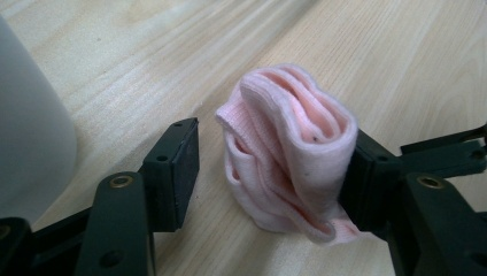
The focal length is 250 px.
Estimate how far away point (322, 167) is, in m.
0.07
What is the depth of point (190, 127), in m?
0.09
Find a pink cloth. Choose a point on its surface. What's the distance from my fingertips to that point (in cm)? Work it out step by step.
Where the fingertips would meet: pixel (265, 142), depth ≈ 11.2 cm
Pink cloth: pixel (290, 128), depth ≈ 7.3 cm
Forward = object depth - fingertip depth = 7.3 - 11.2 = -3.9 cm
Right of the fingertips ≈ 0.4 cm
Down from the fingertips ≈ -0.5 cm
Straight-line distance = √(forward² + right² + down²) = √((-3.9)² + 0.4² + (-0.5)²) = 4.0 cm
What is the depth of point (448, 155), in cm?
8.0
